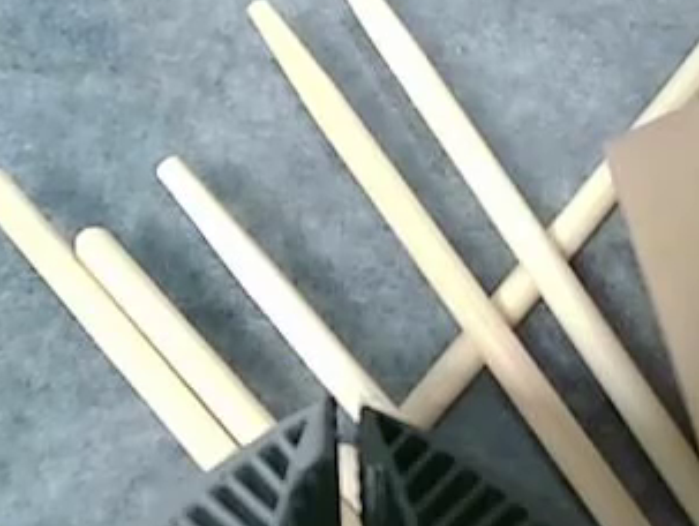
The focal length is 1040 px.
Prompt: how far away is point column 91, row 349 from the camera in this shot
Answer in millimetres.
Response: About 150 mm.

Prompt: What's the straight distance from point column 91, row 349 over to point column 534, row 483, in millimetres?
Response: Roughly 64 mm in a straight line.

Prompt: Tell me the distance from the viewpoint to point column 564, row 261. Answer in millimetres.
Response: Its depth is about 142 mm.

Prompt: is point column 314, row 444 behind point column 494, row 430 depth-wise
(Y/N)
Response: N

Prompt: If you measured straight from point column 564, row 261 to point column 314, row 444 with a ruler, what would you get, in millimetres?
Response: ~47 mm

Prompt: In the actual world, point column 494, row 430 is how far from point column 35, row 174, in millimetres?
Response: Looks like 76 mm.

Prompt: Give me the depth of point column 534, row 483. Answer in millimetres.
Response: Close to 141 mm.

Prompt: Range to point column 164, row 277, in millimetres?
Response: Depth: 150 mm.

